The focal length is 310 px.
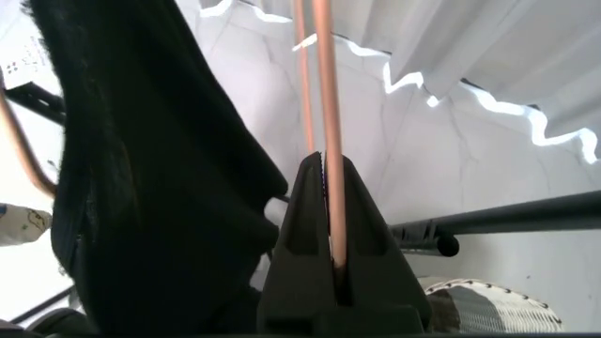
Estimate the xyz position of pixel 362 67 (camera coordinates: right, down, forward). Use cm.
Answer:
(25.0, -40.2, 119.8)

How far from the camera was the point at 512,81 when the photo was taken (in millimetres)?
1042

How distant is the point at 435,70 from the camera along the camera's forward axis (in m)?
1.098

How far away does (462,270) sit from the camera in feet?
3.348

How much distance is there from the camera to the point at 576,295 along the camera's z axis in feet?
3.287

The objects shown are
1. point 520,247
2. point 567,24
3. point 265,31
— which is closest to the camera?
point 567,24

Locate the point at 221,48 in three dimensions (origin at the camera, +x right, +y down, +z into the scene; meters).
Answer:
(-0.319, -0.488, 1.224)

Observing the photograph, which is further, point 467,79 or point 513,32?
point 467,79

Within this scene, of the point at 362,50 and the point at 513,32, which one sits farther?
the point at 362,50

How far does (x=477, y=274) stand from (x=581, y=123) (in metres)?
0.657

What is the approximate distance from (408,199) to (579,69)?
63.5 cm

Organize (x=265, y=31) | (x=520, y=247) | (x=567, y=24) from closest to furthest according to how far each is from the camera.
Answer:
(x=567, y=24)
(x=520, y=247)
(x=265, y=31)

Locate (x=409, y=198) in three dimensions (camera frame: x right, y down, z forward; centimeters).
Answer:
(40.6, 11.1, 111.5)

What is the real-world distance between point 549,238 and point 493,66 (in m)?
0.639

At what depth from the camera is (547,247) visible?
1.055m

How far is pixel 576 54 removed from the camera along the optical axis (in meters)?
0.848

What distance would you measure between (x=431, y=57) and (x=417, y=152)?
0.340 meters

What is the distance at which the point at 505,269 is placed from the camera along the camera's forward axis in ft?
3.384

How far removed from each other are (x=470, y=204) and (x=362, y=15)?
0.769 meters

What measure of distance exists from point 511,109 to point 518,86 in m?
0.136

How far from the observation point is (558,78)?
94.8 centimetres

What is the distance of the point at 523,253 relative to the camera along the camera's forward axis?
1.047 meters

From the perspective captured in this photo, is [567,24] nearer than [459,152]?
Yes
